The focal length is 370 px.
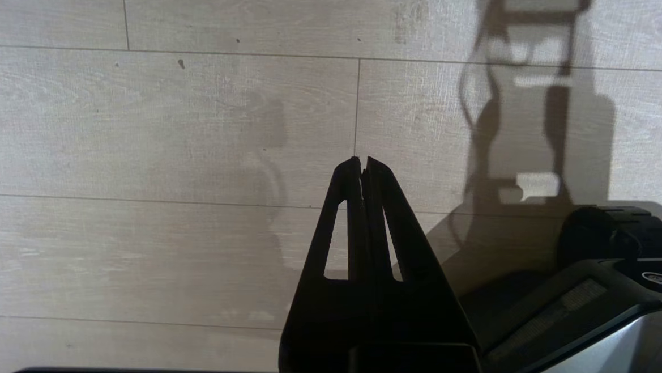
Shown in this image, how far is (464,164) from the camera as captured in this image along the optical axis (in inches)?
19.13

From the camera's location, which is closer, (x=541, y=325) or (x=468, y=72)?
(x=541, y=325)

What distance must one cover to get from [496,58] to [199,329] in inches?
22.14

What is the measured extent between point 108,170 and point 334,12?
364mm

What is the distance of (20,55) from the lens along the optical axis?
0.46m

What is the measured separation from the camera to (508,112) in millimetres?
467

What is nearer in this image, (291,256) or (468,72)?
(468,72)

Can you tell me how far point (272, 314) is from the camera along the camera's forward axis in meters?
0.55

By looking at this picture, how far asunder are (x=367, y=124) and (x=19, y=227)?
0.52 metres

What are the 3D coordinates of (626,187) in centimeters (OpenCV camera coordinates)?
(39.4, 0.1, 48.9)

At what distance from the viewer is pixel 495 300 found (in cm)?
48.4

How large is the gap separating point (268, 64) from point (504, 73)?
291 millimetres

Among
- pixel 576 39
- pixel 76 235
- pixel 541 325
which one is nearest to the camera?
pixel 541 325

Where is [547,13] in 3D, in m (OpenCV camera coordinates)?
(0.257, -0.204, 0.434)

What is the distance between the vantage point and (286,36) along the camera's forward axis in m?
0.45

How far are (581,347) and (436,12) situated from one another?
1.214ft

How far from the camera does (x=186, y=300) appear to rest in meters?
0.55

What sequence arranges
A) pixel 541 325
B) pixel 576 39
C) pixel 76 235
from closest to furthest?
pixel 541 325
pixel 576 39
pixel 76 235

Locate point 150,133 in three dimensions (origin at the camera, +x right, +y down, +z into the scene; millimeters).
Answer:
(-236, -70, 483)

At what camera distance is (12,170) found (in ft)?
1.65

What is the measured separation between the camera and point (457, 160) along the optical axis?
485mm

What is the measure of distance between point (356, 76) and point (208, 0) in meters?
0.20

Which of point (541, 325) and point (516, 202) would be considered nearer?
point (541, 325)
